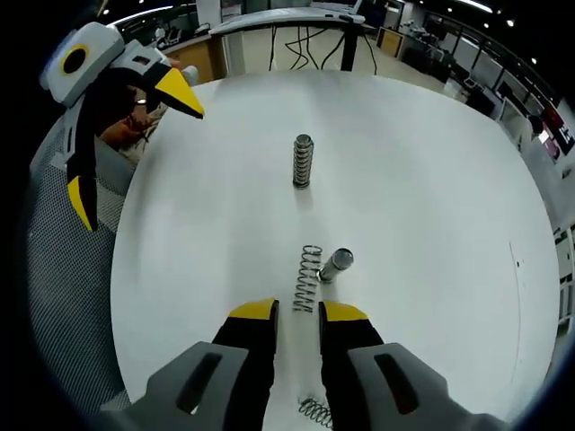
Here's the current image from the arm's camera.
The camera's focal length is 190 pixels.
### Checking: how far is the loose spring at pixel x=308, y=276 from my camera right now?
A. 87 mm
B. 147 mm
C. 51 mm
B

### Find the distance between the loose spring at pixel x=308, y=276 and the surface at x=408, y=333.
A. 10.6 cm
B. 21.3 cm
A

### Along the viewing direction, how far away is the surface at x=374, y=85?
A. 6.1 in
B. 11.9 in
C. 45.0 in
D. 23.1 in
B

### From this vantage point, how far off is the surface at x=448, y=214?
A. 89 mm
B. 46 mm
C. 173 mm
C

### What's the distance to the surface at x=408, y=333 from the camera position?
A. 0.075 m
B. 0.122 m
B

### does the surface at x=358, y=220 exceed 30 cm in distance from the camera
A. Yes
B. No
B

